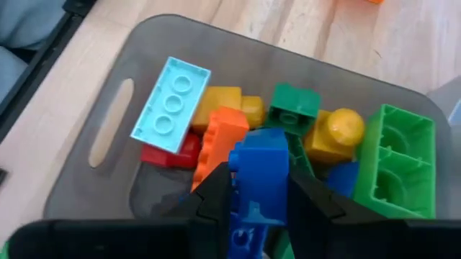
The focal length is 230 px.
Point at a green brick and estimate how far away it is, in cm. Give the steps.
Pixel: (295, 104)
Opposite edges: (271, 103), (316, 116)
Apparent size = √((316 − 271)² + (116 − 103)²) = 47 px
True size ≈ 3.1 cm
Distance from the camera = focal length × true size / apparent size = 230 × 3.1 / 47 = 15.2 cm
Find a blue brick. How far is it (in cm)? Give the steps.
Pixel: (167, 114)
Opposite edges: (153, 145), (188, 63)
Apparent size = √((188 − 153)² + (145 − 63)²) = 89 px
True size ≈ 6.0 cm
Distance from the camera = focal length × true size / apparent size = 230 × 6.0 / 89 = 15.5 cm
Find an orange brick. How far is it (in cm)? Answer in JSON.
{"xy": [227, 129], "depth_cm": 14.0}
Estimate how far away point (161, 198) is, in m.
0.187
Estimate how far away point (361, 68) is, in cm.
23.8
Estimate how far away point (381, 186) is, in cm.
13.4
